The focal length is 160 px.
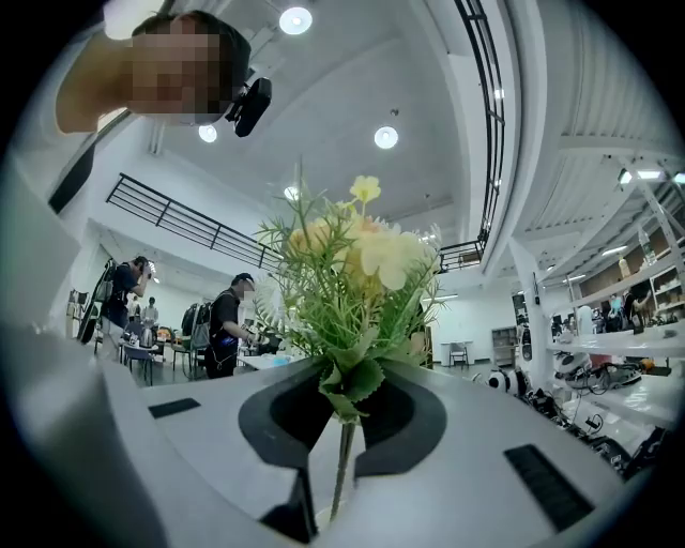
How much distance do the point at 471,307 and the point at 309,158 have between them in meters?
6.926

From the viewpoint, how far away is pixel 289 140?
3621mm

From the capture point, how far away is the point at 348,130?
3440mm

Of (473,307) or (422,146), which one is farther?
(473,307)

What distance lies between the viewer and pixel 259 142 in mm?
3501

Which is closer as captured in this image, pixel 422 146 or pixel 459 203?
pixel 422 146

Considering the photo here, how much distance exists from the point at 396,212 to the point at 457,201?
2.476 meters

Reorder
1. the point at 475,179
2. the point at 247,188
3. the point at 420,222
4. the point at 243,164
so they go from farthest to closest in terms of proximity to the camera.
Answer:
the point at 420,222 > the point at 247,188 > the point at 243,164 > the point at 475,179

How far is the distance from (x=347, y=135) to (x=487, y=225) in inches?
173.25

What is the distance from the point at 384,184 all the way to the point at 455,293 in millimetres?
4499

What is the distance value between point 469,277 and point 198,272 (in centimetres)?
756.3

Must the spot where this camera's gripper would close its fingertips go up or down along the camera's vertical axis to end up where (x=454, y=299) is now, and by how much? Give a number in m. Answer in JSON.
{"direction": "down", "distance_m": 0.732}

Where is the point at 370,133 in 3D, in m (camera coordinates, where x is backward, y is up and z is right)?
(-3.497, 3.852, 0.651)

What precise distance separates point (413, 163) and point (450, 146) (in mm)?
1276

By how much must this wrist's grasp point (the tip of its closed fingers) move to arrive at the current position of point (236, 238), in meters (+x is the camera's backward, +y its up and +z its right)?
(-3.960, 1.141, -3.187)

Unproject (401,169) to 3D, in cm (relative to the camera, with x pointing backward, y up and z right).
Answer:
(-456.2, 346.6, 179.9)

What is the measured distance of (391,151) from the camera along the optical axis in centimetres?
398.8

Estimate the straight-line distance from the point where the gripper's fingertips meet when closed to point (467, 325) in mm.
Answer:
5914

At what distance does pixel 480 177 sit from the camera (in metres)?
3.274

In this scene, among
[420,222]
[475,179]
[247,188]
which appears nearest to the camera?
[475,179]

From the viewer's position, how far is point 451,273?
435.0 centimetres

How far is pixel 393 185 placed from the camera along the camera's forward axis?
5205 mm

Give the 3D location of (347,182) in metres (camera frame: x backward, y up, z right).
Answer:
(-5.128, 3.231, 0.021)

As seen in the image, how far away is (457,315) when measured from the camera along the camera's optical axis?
15.096 ft

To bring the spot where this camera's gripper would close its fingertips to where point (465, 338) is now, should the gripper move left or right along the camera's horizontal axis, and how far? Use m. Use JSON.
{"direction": "right", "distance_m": 3.728}

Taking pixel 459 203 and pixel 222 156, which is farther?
pixel 459 203

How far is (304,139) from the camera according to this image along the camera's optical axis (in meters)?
3.645
